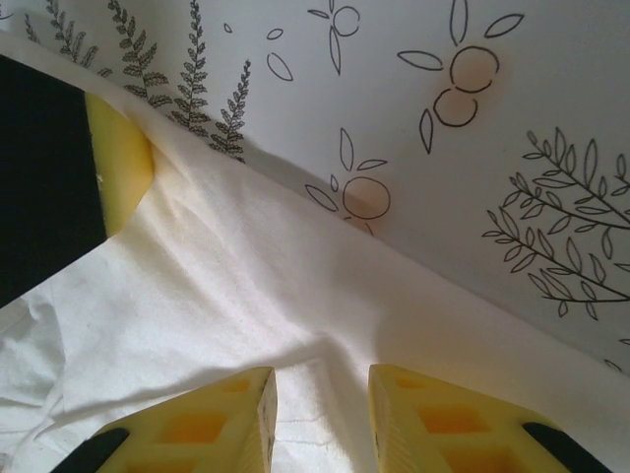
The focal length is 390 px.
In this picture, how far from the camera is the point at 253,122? 10.8 cm
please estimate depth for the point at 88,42 13.4 cm
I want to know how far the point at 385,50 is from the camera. 8.6 cm
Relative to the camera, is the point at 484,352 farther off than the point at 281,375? No
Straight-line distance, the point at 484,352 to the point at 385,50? 7.3 cm
